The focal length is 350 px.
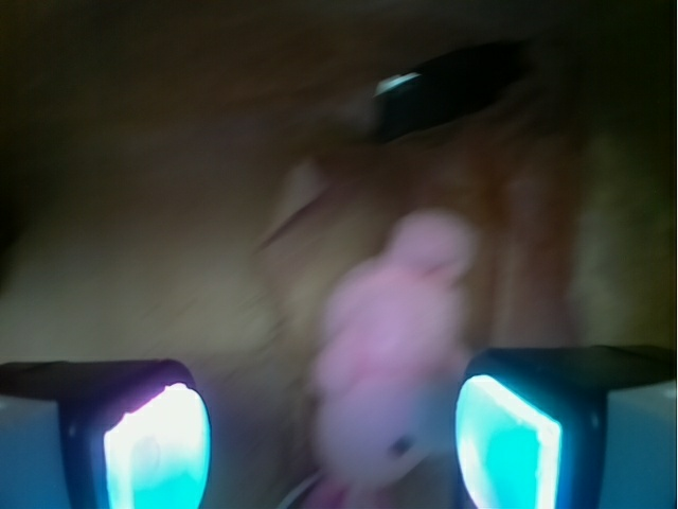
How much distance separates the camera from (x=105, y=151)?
11.1 cm

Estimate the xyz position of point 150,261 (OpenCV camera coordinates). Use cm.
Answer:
(-5.6, 0.1, 11.4)

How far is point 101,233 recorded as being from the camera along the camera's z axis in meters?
0.11

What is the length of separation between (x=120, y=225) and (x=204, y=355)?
0.05 metres

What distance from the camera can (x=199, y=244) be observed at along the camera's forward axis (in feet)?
0.39

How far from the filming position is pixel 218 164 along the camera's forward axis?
12.2 cm

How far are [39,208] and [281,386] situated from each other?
0.322 feet

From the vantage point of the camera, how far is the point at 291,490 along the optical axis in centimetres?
10.6

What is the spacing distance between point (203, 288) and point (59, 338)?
1.81 inches

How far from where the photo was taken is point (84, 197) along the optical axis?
0.11 meters

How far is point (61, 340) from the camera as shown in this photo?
0.335ft

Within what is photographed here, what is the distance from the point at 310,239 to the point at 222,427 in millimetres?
67

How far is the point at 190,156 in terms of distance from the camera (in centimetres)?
11.9

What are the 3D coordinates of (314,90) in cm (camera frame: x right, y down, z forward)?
(-0.3, -5.8, 11.8)

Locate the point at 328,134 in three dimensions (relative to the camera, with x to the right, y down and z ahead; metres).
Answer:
(0.002, -0.044, 0.123)

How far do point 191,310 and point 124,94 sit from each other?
0.07 meters

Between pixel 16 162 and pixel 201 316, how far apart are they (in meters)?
0.08

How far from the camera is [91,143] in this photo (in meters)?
0.11
